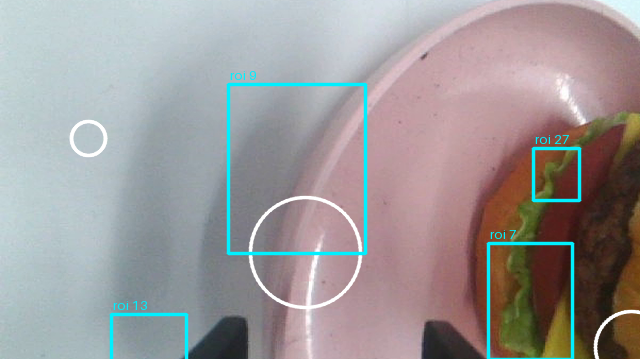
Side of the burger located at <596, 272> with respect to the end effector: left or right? right
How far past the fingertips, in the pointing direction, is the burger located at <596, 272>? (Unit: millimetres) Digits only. 37
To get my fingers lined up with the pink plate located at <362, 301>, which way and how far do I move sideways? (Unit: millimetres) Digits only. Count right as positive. +7
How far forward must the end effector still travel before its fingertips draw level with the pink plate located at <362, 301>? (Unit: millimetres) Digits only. 38
